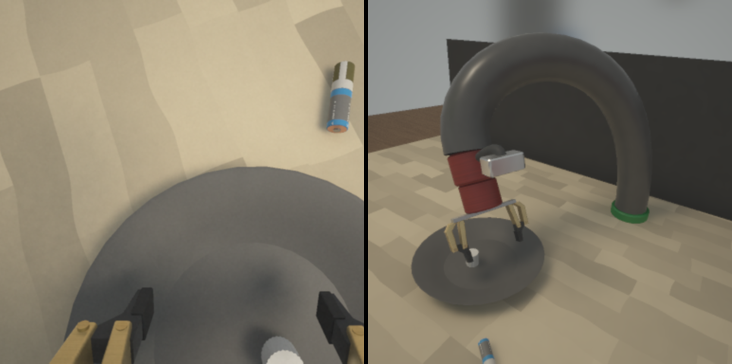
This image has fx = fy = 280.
depth of the spot at pixel (216, 0): 0.23m.
the battery at (340, 97)–the spot at pixel (101, 7) distance: 0.21m.
the spot at pixel (101, 7) depth value: 0.25m.
the battery at (340, 97) depth (from camera): 0.18m.
